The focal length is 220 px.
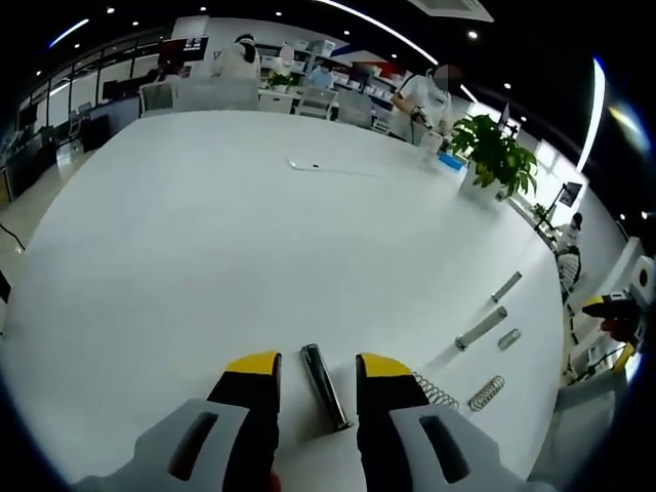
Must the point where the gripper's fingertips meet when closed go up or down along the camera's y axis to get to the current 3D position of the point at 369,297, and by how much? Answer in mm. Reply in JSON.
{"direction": "up", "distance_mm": 22}

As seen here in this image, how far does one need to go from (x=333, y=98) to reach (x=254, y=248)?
119.25 inches

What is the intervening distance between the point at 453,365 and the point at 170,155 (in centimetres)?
49.3

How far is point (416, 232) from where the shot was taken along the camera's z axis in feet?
0.977

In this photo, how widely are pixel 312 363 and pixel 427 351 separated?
0.104 metres

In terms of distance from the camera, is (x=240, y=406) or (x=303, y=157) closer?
(x=240, y=406)

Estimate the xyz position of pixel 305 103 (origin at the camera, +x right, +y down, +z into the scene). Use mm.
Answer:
(-216, -1975, 2299)

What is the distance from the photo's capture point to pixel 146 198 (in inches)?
7.61

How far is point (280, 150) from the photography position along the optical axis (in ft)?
1.290

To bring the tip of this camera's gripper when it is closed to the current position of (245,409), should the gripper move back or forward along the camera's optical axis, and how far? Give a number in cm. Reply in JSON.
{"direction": "back", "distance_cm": 5.5}

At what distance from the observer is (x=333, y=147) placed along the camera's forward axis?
510mm

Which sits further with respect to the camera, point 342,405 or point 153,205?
point 153,205

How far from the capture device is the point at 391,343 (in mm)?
155

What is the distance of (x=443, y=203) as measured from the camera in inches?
17.89

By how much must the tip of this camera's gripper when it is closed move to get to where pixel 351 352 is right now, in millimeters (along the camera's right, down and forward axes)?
(17, 10, 27)

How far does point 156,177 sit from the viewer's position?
0.745 ft

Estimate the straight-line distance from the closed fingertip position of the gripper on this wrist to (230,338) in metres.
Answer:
0.065

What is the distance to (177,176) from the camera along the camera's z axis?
24.1 centimetres

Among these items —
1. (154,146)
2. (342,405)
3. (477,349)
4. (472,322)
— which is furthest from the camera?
(154,146)

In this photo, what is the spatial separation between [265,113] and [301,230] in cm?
76.2

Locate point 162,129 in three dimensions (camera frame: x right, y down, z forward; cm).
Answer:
(-42.9, -33.7, 38.7)

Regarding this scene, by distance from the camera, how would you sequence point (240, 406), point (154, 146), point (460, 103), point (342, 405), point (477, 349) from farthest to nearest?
point (460, 103)
point (154, 146)
point (477, 349)
point (342, 405)
point (240, 406)

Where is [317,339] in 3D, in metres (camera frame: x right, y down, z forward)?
(-0.004, 0.059, 0.143)

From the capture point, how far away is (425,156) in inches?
30.56

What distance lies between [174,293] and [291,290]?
0.092 meters

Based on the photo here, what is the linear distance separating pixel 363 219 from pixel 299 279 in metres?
0.137

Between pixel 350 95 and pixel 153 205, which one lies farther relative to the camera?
pixel 350 95
